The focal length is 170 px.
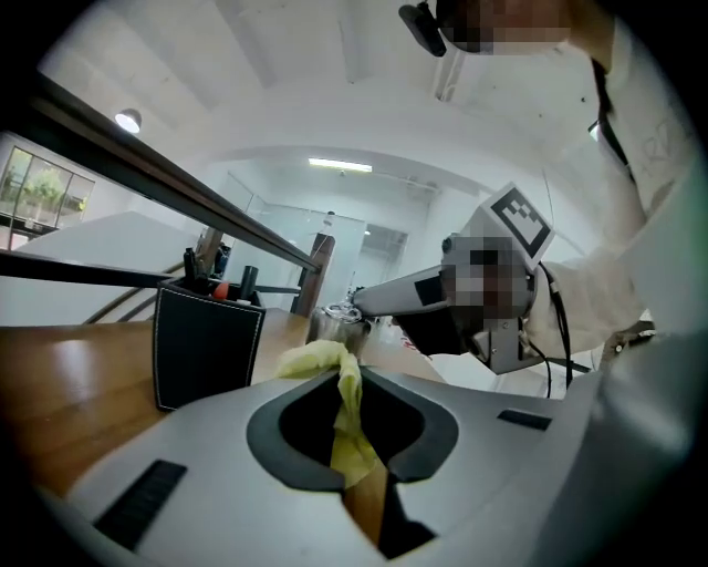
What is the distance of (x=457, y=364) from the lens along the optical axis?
1184mm

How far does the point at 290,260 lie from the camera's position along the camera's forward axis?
0.868 meters

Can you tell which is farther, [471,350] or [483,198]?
[483,198]

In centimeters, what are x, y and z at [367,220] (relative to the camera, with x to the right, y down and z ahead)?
(31.7, -131.0, 335.6)

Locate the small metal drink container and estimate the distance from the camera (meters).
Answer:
(335, 323), 0.118 meters

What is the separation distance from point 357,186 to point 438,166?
2440 millimetres

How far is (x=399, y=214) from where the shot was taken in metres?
3.324

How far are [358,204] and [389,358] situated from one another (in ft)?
11.438

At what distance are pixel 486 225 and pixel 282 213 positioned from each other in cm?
412.1

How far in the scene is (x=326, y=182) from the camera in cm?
342.4

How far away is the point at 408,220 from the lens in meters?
3.308

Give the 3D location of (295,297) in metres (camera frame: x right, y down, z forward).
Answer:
(-0.392, 0.096, 1.117)

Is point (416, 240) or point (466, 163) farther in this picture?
point (416, 240)

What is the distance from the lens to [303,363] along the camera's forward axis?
0.338 ft

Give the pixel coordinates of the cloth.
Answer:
(344,426)

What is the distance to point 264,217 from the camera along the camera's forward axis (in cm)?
354.1

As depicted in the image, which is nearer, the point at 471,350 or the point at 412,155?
the point at 471,350

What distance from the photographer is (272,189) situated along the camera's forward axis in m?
3.516

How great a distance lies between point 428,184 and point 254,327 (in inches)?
138.20
